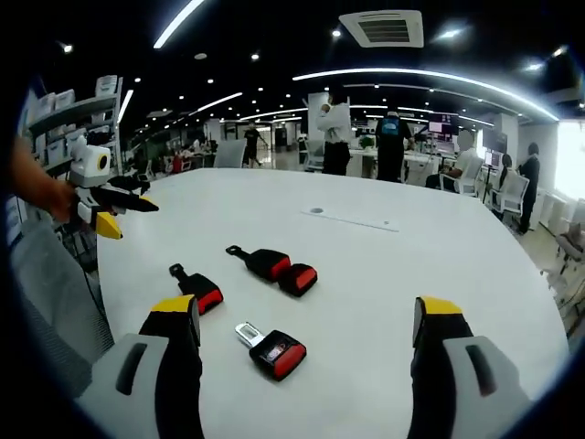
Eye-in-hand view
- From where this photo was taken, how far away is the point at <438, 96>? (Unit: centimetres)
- 376.5 centimetres
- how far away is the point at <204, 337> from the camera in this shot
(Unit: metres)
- 0.203 metres
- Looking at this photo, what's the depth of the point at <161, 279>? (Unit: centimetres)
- 30.2 centimetres
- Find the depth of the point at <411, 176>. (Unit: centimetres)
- 309.7 centimetres
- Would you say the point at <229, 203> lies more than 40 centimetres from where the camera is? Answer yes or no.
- Yes
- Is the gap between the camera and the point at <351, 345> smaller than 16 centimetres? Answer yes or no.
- No
